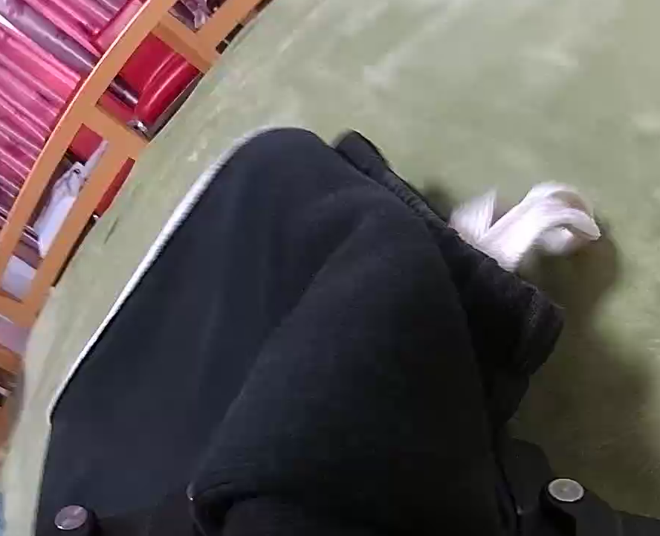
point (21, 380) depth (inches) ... 45.0
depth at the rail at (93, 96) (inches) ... 37.3
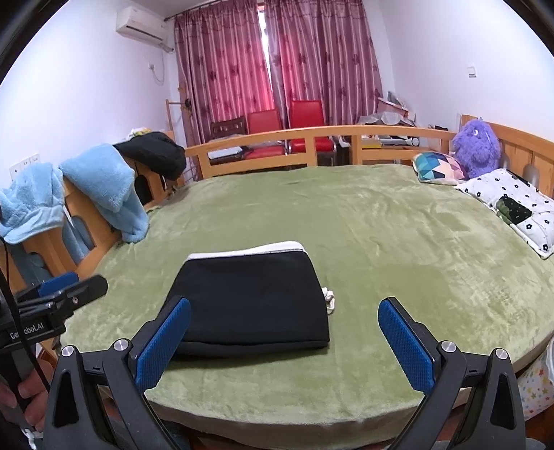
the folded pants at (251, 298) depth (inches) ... 15.5
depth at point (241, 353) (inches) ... 12.2
